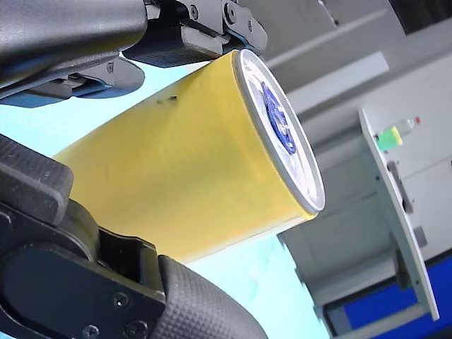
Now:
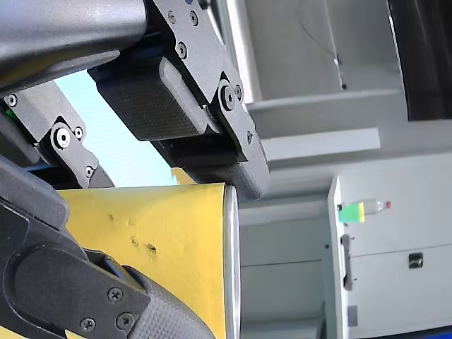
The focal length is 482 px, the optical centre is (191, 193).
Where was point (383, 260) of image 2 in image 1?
[431, 173]
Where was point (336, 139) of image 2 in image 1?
[348, 75]
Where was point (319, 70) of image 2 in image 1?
[308, 16]
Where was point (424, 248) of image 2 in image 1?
out of view
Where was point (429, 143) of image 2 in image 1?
[433, 50]
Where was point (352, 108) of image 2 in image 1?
[351, 41]
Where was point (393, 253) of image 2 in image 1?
[437, 165]
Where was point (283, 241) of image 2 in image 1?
[334, 188]
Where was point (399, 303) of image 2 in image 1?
out of view
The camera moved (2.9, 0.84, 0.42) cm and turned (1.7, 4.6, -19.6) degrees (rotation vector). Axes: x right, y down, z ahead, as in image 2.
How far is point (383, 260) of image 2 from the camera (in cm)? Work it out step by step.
In image 1: (431, 173)
Lens distortion: too large to triangulate
Depth: about 211.6 cm
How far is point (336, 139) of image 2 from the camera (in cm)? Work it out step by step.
In image 1: (348, 75)
Lens distortion: too large to triangulate
Depth: about 240.1 cm
